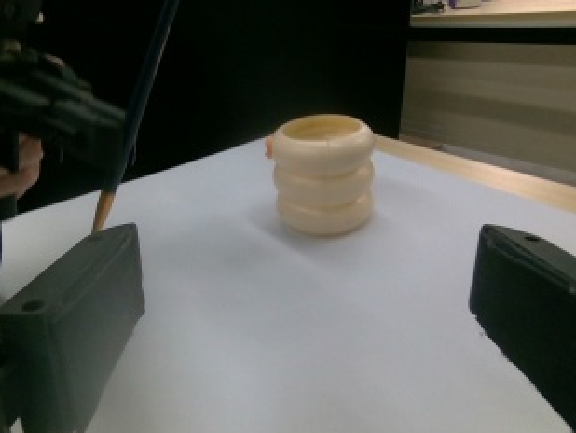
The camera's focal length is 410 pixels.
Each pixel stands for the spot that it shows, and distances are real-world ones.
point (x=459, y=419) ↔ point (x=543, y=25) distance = 134.4 centimeters
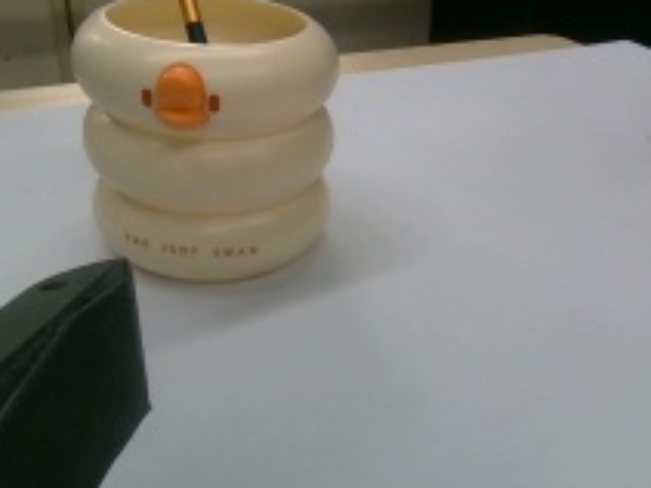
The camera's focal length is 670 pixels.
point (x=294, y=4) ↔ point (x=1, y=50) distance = 68.7 centimeters
